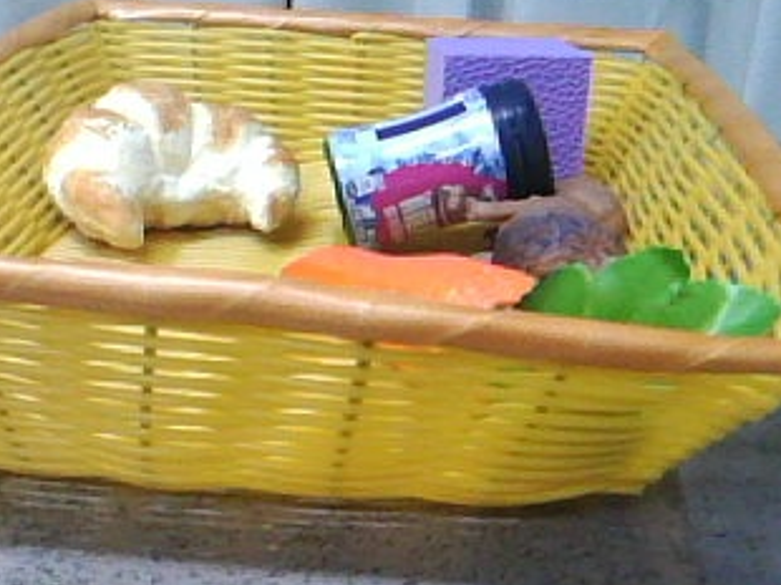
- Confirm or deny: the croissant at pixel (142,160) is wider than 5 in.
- No.
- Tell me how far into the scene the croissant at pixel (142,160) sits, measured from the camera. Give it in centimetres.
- 47 cm.
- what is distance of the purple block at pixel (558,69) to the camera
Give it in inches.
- 19 in.
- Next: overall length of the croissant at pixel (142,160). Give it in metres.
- 0.09 m.
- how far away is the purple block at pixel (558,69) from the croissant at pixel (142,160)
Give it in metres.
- 0.17 m.
